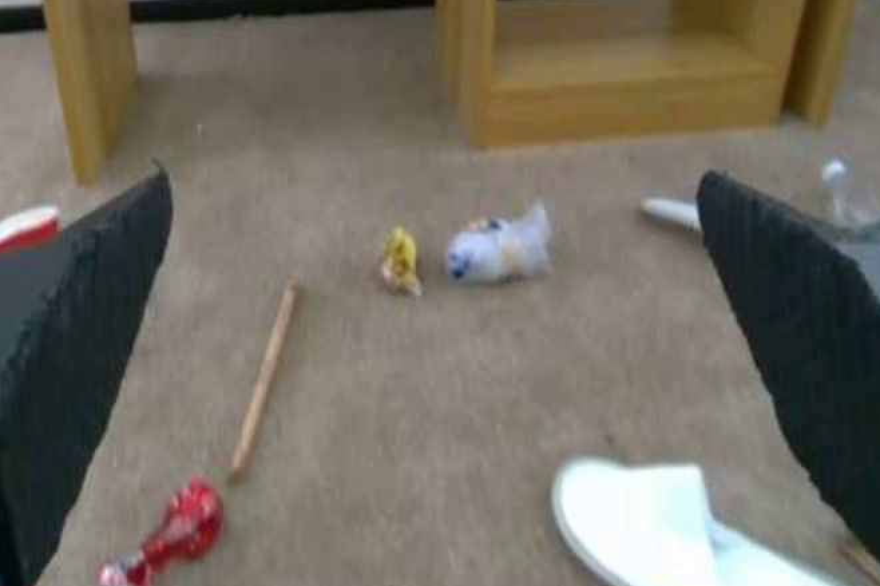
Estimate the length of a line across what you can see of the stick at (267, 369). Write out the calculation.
Physical size ≈ 24.6 cm
Edge pixels: (233, 483), (295, 281)
Size in the image = √((295 − 233)² + (483 − 281)²) = 211 px
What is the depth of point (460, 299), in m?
0.862
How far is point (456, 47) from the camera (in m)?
1.253
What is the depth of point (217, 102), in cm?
129.3
